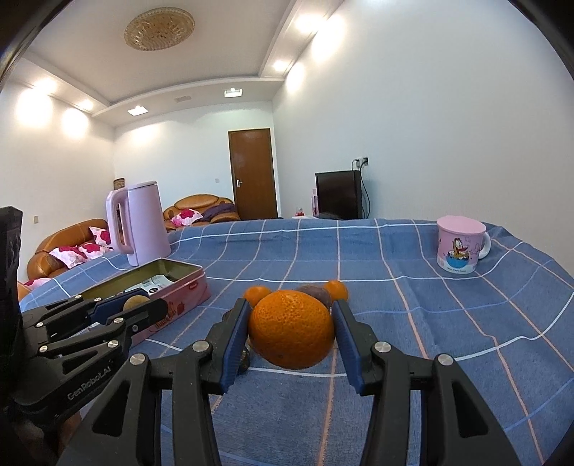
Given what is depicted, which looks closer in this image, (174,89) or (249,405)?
(249,405)

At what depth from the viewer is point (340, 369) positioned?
0.170m

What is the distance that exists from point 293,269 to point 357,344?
326 mm

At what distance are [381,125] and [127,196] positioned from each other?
160.0 cm

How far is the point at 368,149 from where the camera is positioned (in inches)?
61.38

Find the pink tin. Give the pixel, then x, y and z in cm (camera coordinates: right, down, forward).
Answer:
[187, 283], at (-14.3, 5.2, 28.1)

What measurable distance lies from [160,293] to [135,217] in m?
0.342

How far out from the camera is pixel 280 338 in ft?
0.309

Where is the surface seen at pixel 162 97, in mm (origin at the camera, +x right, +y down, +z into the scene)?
(-2279, -2681, 2775)

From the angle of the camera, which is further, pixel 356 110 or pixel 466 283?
pixel 356 110

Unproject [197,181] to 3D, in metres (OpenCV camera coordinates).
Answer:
(-1.824, -1.291, 3.992)

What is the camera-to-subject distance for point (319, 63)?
6.080 feet

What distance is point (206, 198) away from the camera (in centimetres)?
382.8

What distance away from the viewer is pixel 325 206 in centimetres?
215.6

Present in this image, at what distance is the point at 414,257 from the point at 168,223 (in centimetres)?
372.6

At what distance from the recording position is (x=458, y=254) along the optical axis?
0.971 ft

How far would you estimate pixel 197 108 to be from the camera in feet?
11.881

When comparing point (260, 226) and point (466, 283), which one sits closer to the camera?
point (466, 283)
